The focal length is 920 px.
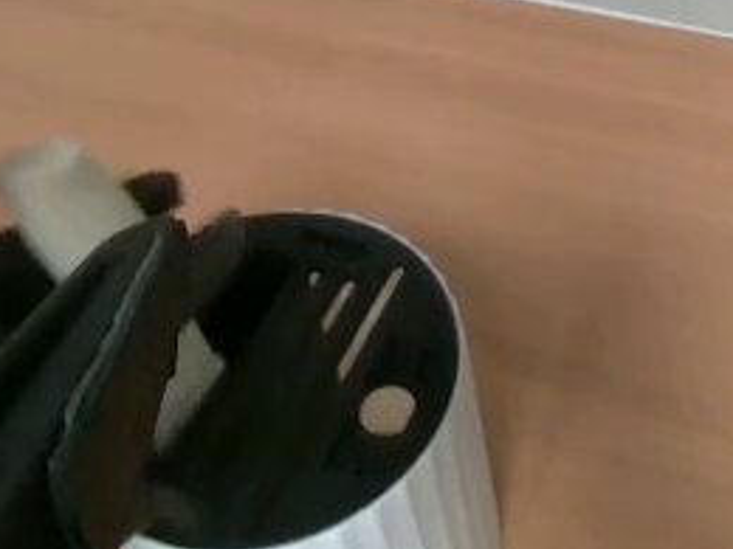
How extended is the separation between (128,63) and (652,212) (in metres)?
0.500

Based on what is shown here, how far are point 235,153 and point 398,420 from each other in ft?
1.531

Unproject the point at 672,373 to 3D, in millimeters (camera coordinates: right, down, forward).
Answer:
(189, 62, 550)

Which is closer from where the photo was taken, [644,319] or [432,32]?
[644,319]

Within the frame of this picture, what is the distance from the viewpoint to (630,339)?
0.571 metres

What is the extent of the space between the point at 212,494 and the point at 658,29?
0.586 m

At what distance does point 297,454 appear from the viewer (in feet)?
1.074

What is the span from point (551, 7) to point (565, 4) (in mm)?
12

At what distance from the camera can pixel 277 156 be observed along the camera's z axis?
74.6 cm

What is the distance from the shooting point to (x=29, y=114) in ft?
2.739

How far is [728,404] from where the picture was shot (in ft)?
1.734

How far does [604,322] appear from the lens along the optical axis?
1.911 ft

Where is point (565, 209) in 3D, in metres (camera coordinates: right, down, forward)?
(0.144, -0.047, 0.653)

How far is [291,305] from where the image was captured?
1.220 ft

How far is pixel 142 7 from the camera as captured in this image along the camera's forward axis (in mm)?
897

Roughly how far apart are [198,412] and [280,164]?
1.372ft

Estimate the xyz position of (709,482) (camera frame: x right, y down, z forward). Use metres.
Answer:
(0.193, 0.118, 0.498)

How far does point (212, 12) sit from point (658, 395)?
0.557m

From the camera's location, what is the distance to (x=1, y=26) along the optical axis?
0.914 meters
